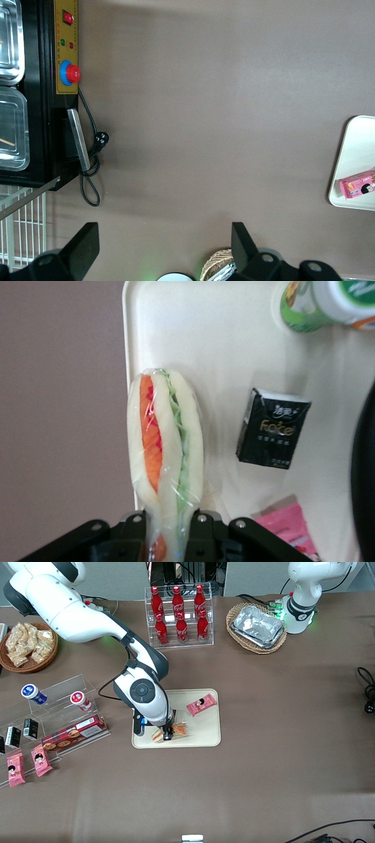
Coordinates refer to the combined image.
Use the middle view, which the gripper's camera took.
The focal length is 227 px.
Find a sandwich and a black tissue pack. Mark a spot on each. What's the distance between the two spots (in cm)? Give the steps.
Sandwich: pixel (166, 450), depth ~ 13.1 cm
Black tissue pack: pixel (272, 428), depth ~ 21.0 cm
Gap in the image plane ~ 9.1 cm
Depth gap = 21.0 - 13.1 = 7.9 cm
Total distance = sqrt(gap in the image plane**2 + depth gap**2) = sqrt(9.1**2 + 7.9**2) = 12.1 cm
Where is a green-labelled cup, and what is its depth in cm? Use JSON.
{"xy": [319, 303], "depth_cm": 14.6}
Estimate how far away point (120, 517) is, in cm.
27.4
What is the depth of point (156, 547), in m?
0.110
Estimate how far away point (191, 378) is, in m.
0.228
